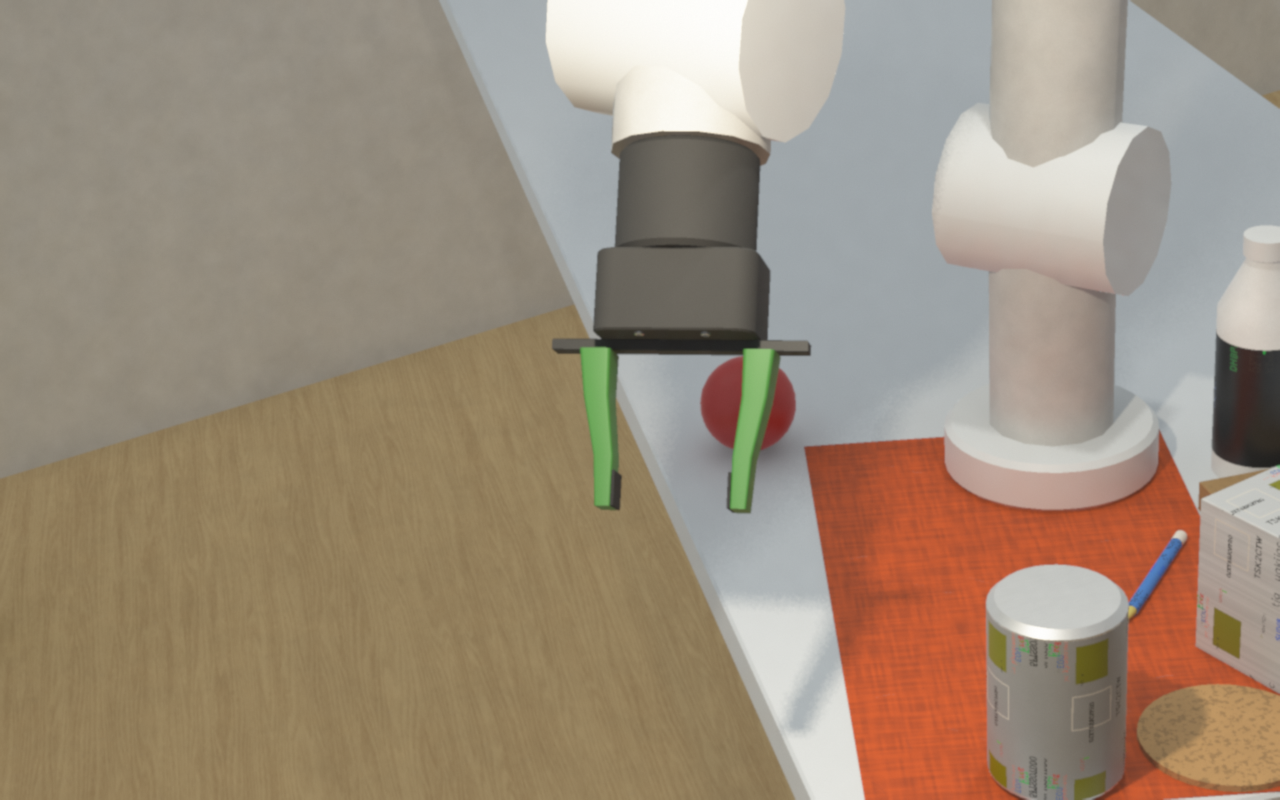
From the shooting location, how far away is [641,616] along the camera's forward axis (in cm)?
325.4

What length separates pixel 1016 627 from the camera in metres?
1.244

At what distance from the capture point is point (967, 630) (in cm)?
144.6

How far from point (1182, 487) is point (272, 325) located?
2.525 m

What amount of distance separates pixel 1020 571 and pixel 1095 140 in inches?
13.07

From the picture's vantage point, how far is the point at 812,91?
4.116 ft

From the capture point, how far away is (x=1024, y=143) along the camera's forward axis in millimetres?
1495

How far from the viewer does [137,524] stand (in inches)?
141.39

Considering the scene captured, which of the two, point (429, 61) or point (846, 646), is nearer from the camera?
point (846, 646)

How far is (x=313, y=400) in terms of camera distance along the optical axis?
393.5 cm

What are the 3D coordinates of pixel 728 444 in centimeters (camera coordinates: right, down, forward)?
(6.1, 3.1, 165.7)

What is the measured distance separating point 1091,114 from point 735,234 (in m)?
0.368

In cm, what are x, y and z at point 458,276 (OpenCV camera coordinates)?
(-30.8, -20.9, 406.9)

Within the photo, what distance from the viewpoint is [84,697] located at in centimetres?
316.8

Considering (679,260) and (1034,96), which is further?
(1034,96)

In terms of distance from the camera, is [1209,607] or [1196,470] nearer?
[1209,607]

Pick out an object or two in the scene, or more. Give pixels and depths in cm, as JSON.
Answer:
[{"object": "pen", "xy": [1156, 572], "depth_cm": 147.7}]

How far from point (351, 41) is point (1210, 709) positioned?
8.824 feet
